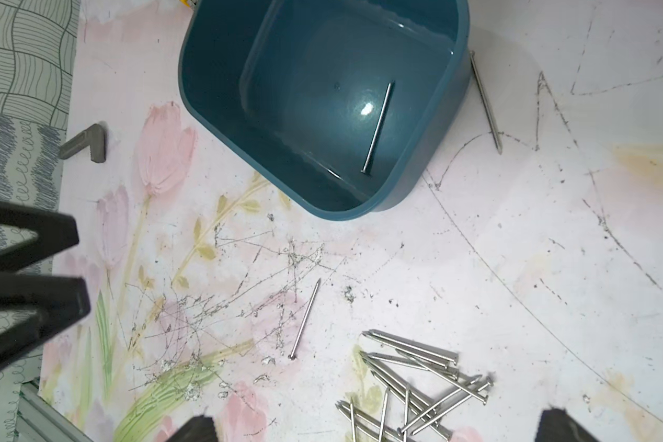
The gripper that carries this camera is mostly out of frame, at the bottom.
How far left/right must the TCP travel to sit in line with the storage box near (212, 48) in metres?
0.152 m left
How far left/right must the TCP travel to sit in line with the single nail near (305, 318) in metres?
0.063 m left
Estimate how much forward motion is left before the fingertips draw even with the storage box near (212, 48). Answer in metres.
0.295 m
How far does the single nail near (305, 318) lie from the point of view of this shot in metres?
0.317 m
